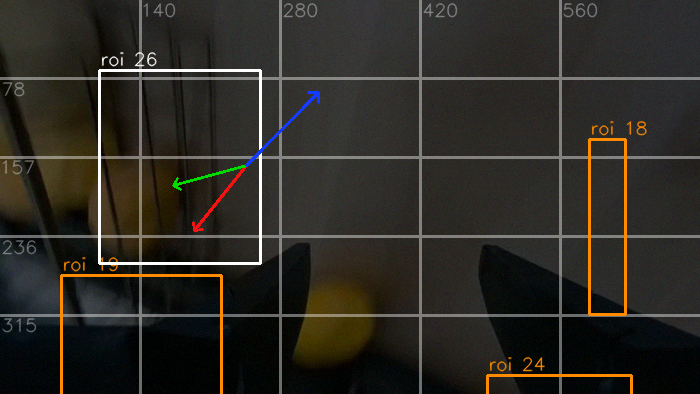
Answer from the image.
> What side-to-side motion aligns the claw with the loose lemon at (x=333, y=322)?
Left: 0.9 inches
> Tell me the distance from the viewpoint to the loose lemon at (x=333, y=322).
About 9.1 inches
